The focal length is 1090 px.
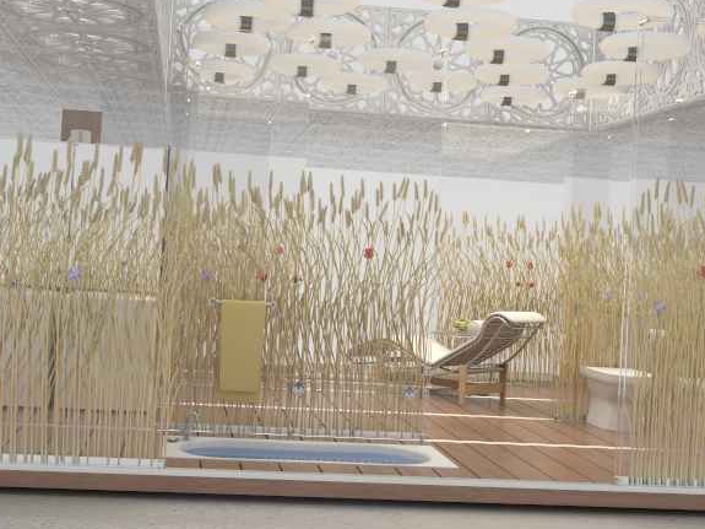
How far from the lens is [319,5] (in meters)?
8.15

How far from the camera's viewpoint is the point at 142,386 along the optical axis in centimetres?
569

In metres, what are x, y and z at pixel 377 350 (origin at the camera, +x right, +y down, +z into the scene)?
(0.16, 0.56, 7.15)

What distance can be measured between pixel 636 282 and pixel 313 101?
93.4 inches

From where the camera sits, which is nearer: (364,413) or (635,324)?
(635,324)

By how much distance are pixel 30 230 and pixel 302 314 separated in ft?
6.79

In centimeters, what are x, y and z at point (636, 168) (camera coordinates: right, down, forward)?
(157, -53, 609)

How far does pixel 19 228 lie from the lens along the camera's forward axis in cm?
558

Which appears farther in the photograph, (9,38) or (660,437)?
(660,437)

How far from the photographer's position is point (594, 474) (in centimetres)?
642

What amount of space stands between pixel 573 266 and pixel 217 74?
3.35 meters

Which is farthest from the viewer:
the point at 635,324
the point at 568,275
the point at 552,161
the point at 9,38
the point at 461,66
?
the point at 461,66

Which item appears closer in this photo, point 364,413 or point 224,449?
point 224,449

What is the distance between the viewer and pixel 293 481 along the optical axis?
584 cm

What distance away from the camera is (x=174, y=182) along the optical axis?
5700mm

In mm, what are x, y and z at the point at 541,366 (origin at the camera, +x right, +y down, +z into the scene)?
(1925, 1038, 11234)

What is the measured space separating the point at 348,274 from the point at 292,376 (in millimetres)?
757

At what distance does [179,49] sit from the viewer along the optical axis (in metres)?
5.70

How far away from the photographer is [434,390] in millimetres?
10132

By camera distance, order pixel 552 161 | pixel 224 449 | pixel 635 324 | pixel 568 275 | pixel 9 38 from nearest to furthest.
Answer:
pixel 9 38 → pixel 635 324 → pixel 224 449 → pixel 568 275 → pixel 552 161

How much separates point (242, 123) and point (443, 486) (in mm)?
2645

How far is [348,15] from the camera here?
12.2 metres

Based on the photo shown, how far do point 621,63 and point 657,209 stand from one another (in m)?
4.18
